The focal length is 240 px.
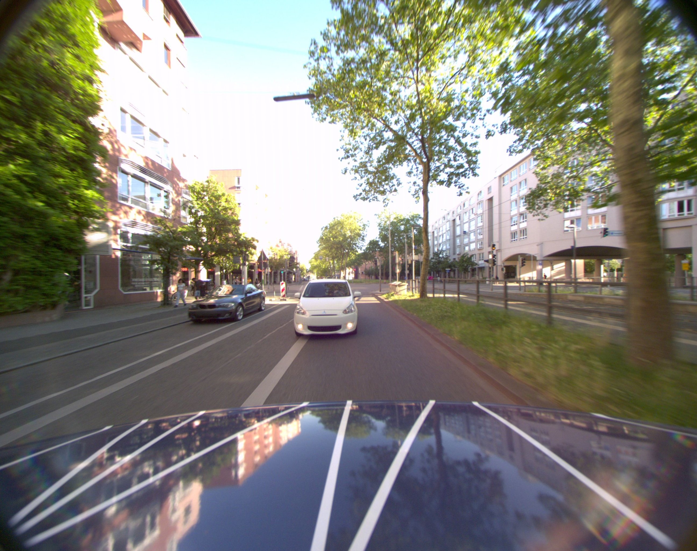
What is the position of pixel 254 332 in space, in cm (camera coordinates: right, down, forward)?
(-300, 170, 770)

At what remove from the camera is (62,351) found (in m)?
5.86

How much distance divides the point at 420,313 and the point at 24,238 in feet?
45.1

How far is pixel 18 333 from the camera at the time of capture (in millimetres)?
7797

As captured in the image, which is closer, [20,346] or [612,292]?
[612,292]

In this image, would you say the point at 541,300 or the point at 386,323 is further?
the point at 541,300

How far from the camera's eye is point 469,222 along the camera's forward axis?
5862 centimetres

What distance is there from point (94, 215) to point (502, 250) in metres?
53.6

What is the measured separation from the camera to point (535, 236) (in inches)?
1487

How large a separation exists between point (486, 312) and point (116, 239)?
1849cm

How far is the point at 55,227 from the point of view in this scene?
880cm

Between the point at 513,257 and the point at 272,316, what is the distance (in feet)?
160

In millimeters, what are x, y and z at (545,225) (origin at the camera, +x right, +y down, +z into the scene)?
(28864, -7766, 36190)

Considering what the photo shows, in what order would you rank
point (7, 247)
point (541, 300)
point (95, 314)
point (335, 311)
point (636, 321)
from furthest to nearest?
point (541, 300) → point (95, 314) → point (7, 247) → point (335, 311) → point (636, 321)

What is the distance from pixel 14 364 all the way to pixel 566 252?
49484mm

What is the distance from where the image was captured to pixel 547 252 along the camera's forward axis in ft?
118

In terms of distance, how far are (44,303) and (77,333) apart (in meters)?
2.84

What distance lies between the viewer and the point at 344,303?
6604 millimetres

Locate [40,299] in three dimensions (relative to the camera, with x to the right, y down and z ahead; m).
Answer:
(-11.16, 0.75, 8.83)

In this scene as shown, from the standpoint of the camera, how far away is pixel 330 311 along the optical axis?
605 centimetres

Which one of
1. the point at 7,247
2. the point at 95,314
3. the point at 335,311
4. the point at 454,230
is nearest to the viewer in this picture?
the point at 335,311

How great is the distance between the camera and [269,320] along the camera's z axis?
31.5ft
